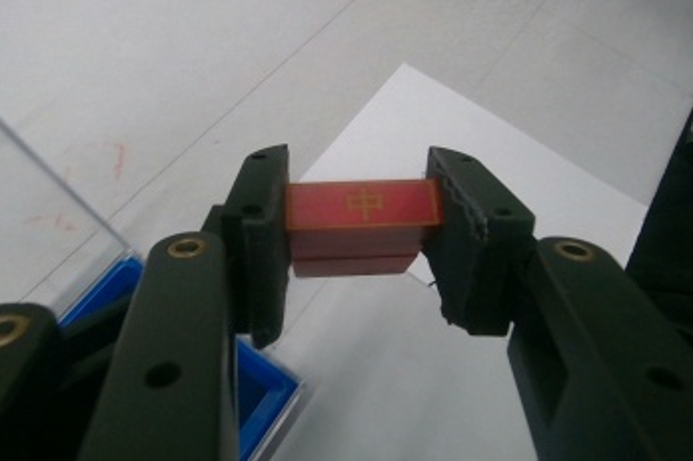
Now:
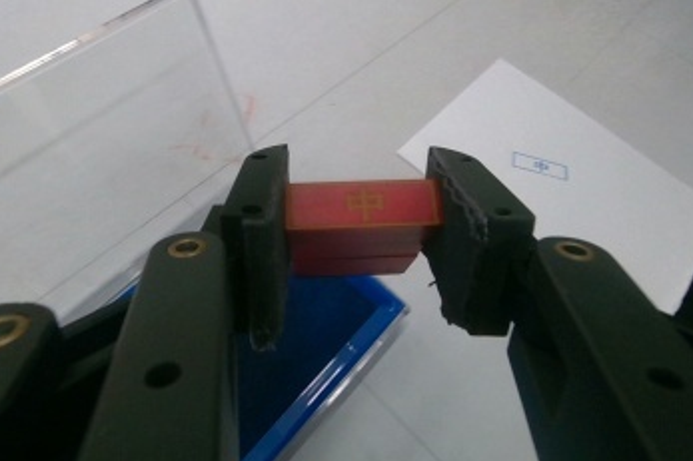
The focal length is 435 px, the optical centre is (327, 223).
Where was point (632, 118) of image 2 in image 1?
[547, 115]
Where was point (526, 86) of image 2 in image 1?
[433, 93]
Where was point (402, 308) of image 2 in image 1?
[296, 386]
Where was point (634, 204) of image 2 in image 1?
[554, 213]
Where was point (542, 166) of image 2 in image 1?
hidden
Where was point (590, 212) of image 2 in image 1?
hidden
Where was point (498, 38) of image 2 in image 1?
[400, 41]
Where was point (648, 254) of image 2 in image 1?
hidden
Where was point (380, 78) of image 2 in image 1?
[270, 104]
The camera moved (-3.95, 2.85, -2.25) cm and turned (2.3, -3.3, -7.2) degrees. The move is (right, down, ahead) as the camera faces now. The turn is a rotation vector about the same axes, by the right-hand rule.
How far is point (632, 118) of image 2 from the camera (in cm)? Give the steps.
In image 1: (547, 115)
Lens distortion: small
Without the rotation = (547, 115) rotated by (-2.3, 3.3, 7.2) degrees = (589, 161)
Disparity in x = 589 - 632 = -43 px
Pixels from centre = 589 - 327 = 262 px
Depth = (focal length · move right - pixels from centre · move ahead) / disparity = (435 · (-3.95) - 262 · (-2.25)) / (-43) = (-1718.25 - (-589.5)) / (-43) = -1128.75 / (-43) = 26.2 cm
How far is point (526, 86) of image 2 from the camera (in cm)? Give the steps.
In image 1: (433, 93)
Lens distortion: small
Without the rotation = (433, 93) rotated by (-2.3, 3.3, 7.2) degrees = (473, 126)
Disparity in x = 473 - 526 = -53 px
Pixels from centre = 473 - 327 = 146 px
Depth = (focal length · move right - pixels from centre · move ahead) / disparity = (435 · (-3.95) - 146 · (-2.25)) / (-53) = (-1718.25 - (-328.5)) / (-53) = -1389.75 / (-53) = 26.2 cm
